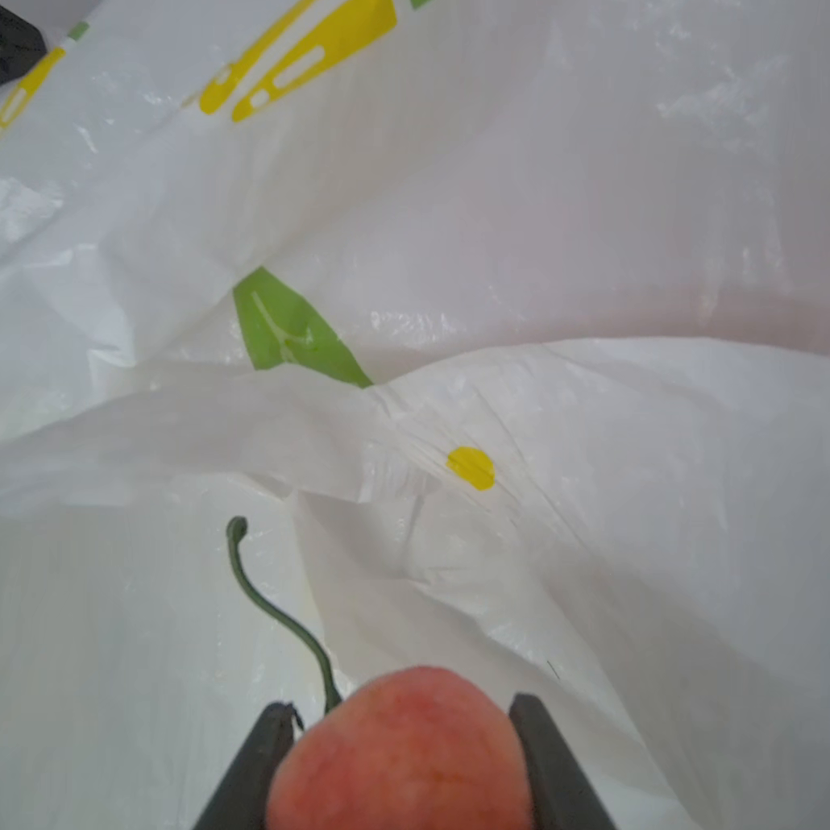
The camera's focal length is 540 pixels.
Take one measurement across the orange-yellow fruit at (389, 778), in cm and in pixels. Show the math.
True span: about 3.4 cm
Endpoints: (274, 778), (526, 778)
Apparent span = 526 - 274 = 252 px
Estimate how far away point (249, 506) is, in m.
0.221
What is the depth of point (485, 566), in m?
0.195
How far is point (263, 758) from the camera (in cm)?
7.6
